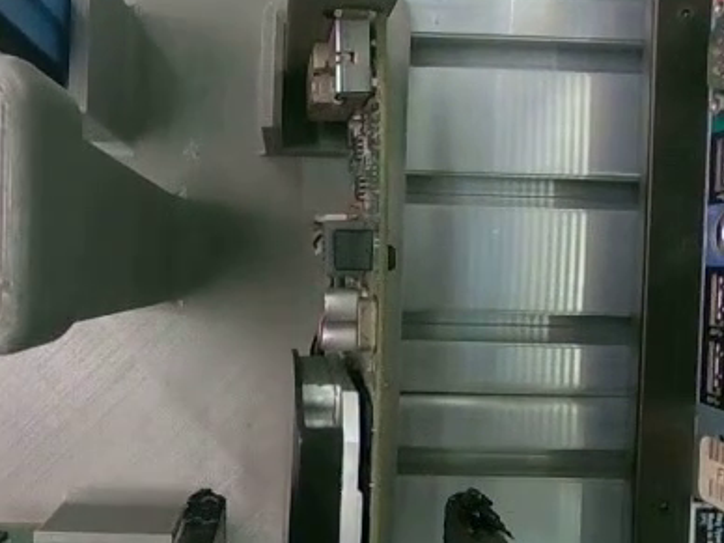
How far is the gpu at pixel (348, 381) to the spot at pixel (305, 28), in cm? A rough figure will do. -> About 7 centimeters.
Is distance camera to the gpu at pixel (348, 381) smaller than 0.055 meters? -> No
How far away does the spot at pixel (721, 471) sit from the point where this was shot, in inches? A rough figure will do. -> I'd say 8 inches.
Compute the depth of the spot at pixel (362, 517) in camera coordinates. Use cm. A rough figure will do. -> Around 13 centimeters.
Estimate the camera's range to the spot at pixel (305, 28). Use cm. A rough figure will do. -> The spot at pixel (305, 28) sits about 14 centimeters away.
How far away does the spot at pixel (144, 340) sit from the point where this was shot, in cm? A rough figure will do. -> 20 centimeters.
